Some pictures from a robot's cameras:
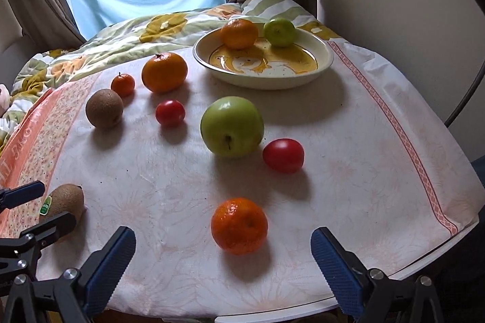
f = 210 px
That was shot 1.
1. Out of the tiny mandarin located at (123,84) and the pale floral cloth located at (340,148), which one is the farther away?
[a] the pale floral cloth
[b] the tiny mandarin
b
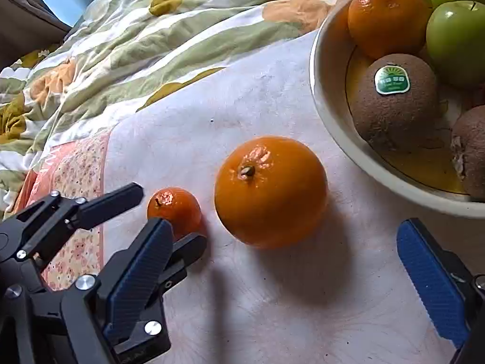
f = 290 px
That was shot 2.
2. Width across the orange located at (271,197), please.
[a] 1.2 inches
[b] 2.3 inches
b
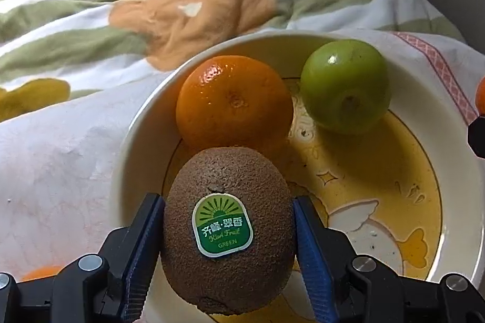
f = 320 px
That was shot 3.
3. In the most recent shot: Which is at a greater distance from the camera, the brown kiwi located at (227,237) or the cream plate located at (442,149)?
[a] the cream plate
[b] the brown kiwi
a
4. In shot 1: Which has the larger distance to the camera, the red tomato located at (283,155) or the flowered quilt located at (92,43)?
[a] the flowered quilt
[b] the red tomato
a
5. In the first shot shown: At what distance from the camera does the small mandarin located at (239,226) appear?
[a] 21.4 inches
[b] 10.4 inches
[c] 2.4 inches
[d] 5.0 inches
d
